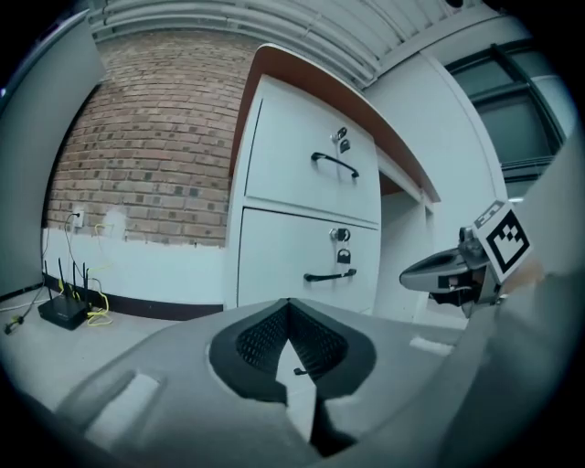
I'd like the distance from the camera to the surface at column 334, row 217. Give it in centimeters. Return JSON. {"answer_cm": 22.8}
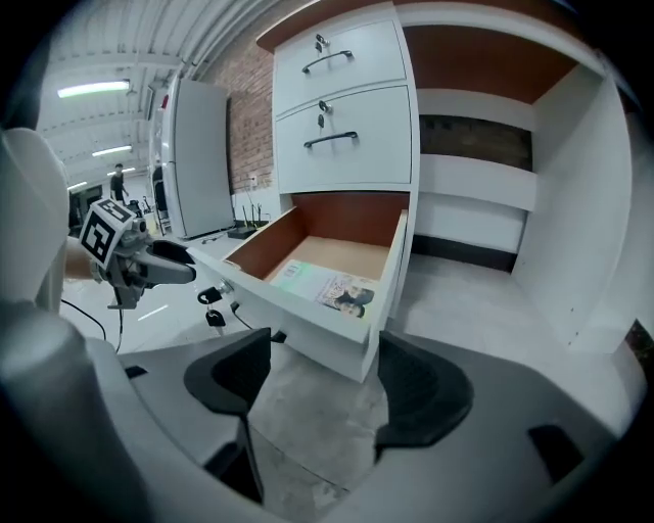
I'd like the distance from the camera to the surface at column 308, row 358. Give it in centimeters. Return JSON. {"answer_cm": 24.7}
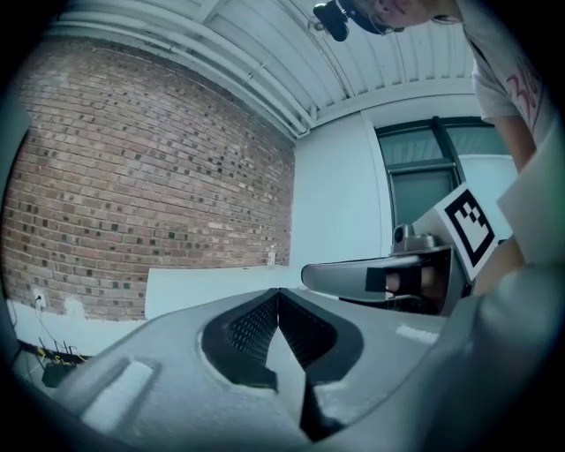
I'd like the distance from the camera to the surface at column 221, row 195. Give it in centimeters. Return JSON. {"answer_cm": 104.7}
